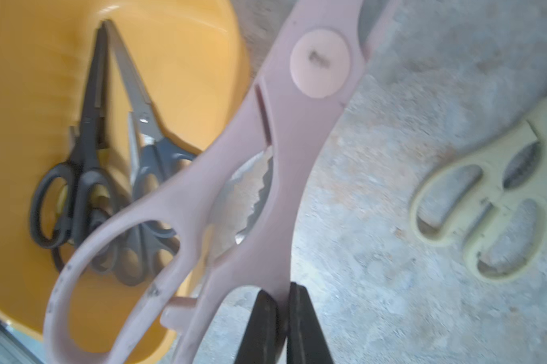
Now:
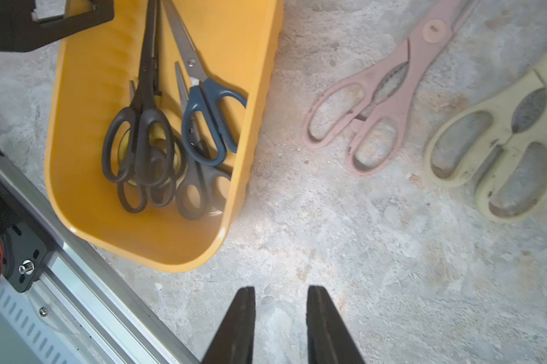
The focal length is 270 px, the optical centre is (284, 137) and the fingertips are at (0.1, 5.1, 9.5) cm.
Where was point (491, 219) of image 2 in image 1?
[479, 279]
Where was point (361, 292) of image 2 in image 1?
[344, 348]
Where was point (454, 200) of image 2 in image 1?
[440, 256]
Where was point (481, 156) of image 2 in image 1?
[470, 216]
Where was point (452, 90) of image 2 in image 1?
[440, 139]
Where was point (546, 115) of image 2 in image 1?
[539, 172]
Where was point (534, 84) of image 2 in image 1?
[528, 138]
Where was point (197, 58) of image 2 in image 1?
[151, 112]
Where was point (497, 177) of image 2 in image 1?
[486, 237]
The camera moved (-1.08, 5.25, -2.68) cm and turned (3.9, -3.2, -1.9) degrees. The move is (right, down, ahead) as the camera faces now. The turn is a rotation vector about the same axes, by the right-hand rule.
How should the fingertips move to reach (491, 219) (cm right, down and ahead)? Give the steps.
Match in image 1: (479, 279)
Lens distortion: small
Corrected for the turn = (479, 279) rotated by (-3.9, 3.2, 1.9) degrees = (506, 318)
Disparity in y = 318 - 219 = 99 px
Pixels from centre = 318 - 137 = 181 px
Depth = (focal length * move down - pixels from centre * move ahead) / disparity = (270 * 5.25 - 181 * (-2.68)) / 99 = (1417.5 - (-485.08)) / 99 = 1902.58 / 99 = 19.2 cm
Right of the camera: about 14.7 cm
Down from the camera: about 5.4 cm
From the fingertips = (right, down, depth) - fingertips = (14.7, 5.4, 19.2) - (0.1, 5.1, 9.5) = (14.6, 0.3, 9.7) cm
Would closing now pinch that exact spot? no
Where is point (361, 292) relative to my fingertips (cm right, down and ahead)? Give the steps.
Match in image 1: (344, 348)
Lens distortion: small
Corrected for the turn = (344, 348) rotated by (-3.9, 3.2, 1.9) degrees = (356, 385)
Disparity in y = 385 - 292 = 93 px
Pixels from centre = 385 - 137 = 248 px
Depth = (focal length * move down - pixels from centre * move ahead) / disparity = (270 * 5.25 - 248 * (-2.68)) / 93 = (1417.5 - (-664.64)) / 93 = 2082.14 / 93 = 22.4 cm
Right of the camera: about 6.4 cm
Down from the camera: about 12.0 cm
From the fingertips = (right, down, depth) - fingertips = (6.4, 12.0, 22.4) - (0.1, 5.1, 9.5) = (6.3, 6.9, 12.9) cm
Would closing now pinch that exact spot? no
